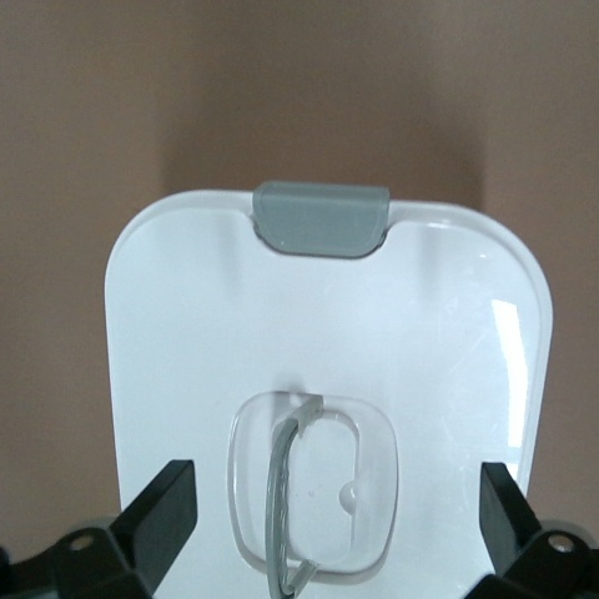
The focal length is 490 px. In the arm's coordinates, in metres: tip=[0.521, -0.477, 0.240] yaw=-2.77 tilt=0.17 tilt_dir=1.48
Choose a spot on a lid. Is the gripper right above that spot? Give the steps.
Lid: at (366, 367)
Spot straight below the gripper: (362, 380)
Error right in the picture: about 0.002 m
Error up in the picture: about 0.008 m
Picture right, in the arm's axes = (cos(yaw), sin(yaw)) = (cos(-2.77), sin(-2.77)) = (-0.932, -0.363)
Picture up, in the arm's axes = (-sin(yaw), cos(yaw)) = (0.363, -0.932)
Move = error right * picture right + error up * picture up = 0.002 * (-0.932, -0.363) + 0.008 * (0.363, -0.932) = (0.001, -0.008) m
Target = tip + move = (0.521, -0.477) + (0.001, -0.008) = (0.522, -0.485) m
Distance to move = sqrt(0.001^2 + (-0.008)^2) = 0.008 m
Lined up (within 0.02 m)? 0.008 < 0.02, so yes
